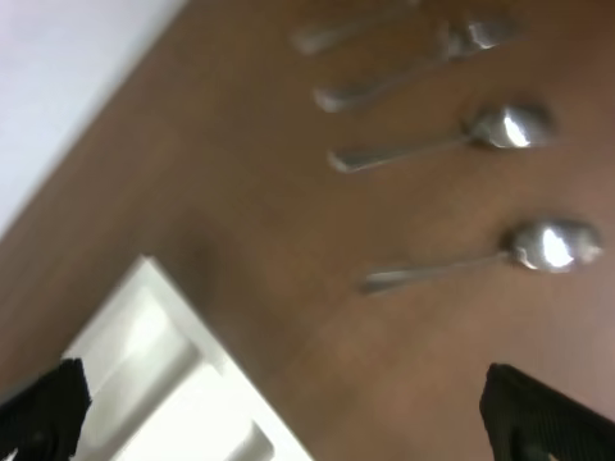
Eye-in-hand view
Question: To grab the metal spoon at column 482, row 33, do I steer left or right?
Options: right | left
Answer: right

Question: How far is the metal spoon at column 482, row 33 beyond where the jaws currently end, along the gripper axis?
Options: 205 millimeters | 338 millimeters | 124 millimeters | 558 millimeters
Answer: 338 millimeters

Question: Which way in the onboard image, up or down, gets the tool pointing at the metal spoon at column 482, row 33?
Options: down | up
Answer: up

